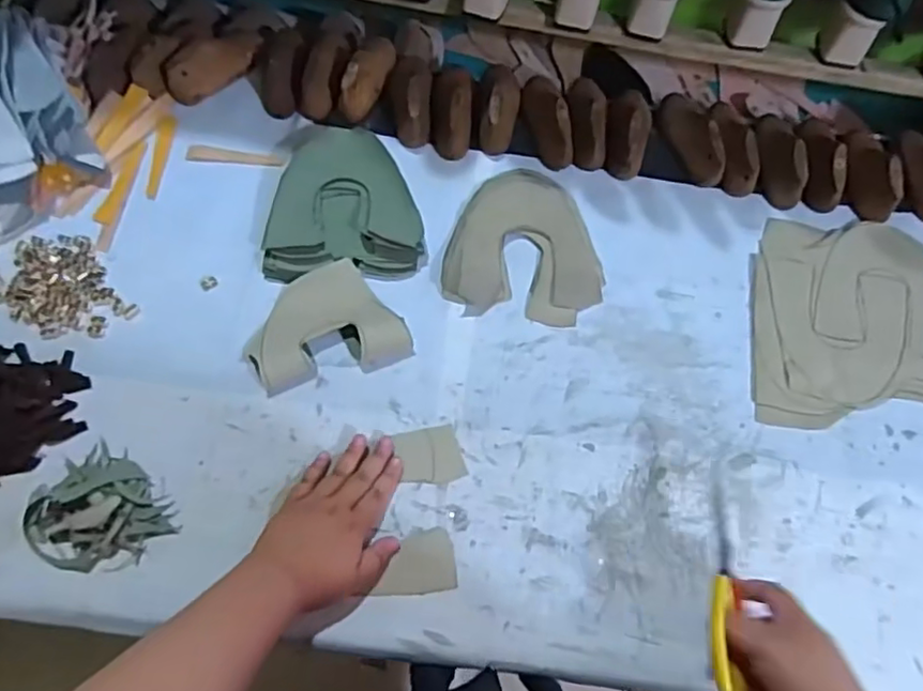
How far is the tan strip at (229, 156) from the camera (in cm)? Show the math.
Edges: (186, 153), (284, 158)
True size: about 11.6 cm
Size in the image = sqrt((284 - 186)^2 + (158 - 153)^2) = 98 px
Focal length: about 660 px
Depth = focal length * true size / size in the image = 660 * 11.6 / 98 = 78.1 cm
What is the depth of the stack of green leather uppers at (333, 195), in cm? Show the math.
Edges: (261, 243), (425, 243)
True size: about 18.4 cm
Size in the image = 425 - 261 = 164 px
Depth = focal length * true size / size in the image = 660 * 18.4 / 164 = 74.0 cm
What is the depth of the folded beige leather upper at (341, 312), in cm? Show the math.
Edges: (257, 377), (403, 319)
True size: about 16.2 cm
Size in the image = sqrt((403 - 257)^2 + (377 - 319)^2) = 157 px
Depth = focal length * true size / size in the image = 660 * 16.2 / 157 = 68.1 cm
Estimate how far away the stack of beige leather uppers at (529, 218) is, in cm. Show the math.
Edges: (441, 271), (603, 271)
True size: about 18.3 cm
Size in the image = 603 - 441 = 162 px
Depth = focal length * true size / size in the image = 660 * 18.3 / 162 = 74.6 cm
